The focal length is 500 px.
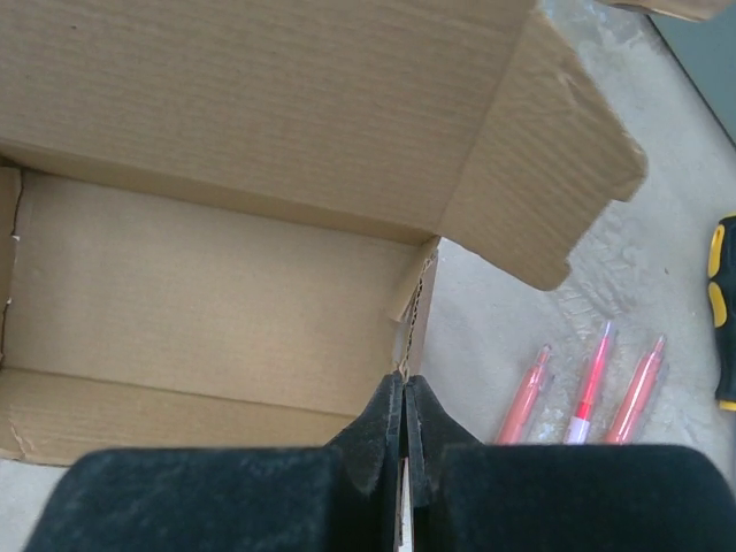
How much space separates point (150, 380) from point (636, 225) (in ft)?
0.868

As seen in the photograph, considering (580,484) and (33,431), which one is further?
(33,431)

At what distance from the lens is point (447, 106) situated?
0.123m

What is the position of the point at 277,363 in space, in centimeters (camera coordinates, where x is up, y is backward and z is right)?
(-4.1, -23.3, -4.1)

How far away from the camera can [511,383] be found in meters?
0.258

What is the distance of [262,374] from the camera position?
0.233 m

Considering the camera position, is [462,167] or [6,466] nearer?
[462,167]

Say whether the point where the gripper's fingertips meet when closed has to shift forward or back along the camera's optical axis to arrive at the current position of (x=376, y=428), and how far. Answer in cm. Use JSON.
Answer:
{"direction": "back", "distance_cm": 5.1}

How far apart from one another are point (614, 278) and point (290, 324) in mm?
175

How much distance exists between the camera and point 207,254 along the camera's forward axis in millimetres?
234

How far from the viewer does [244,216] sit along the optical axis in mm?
227

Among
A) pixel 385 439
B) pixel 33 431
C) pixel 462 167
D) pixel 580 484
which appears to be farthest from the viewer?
pixel 33 431

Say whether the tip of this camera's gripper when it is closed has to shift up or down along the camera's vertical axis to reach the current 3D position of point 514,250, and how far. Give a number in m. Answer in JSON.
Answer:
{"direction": "up", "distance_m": 0.036}

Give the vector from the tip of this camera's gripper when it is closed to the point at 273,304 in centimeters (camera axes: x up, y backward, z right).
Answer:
(1.5, -8.7, -5.4)

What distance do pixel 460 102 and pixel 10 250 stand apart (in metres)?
0.221

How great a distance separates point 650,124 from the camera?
11.15 inches

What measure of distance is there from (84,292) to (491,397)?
0.204 metres

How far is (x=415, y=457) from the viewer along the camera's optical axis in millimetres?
83

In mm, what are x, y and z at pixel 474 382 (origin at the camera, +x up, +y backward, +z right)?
(-56, -260, 57)

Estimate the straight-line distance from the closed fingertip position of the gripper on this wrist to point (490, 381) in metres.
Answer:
0.127

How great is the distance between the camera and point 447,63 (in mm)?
116

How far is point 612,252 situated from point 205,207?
0.697 ft

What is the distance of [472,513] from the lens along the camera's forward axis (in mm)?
32

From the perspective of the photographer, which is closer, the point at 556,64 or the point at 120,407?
the point at 556,64

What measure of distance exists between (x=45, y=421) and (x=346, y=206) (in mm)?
156

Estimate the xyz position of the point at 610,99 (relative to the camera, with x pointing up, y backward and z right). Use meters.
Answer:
(0.107, -0.290, 0.146)

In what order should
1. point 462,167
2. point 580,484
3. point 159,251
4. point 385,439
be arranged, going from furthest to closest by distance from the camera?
point 159,251
point 462,167
point 385,439
point 580,484
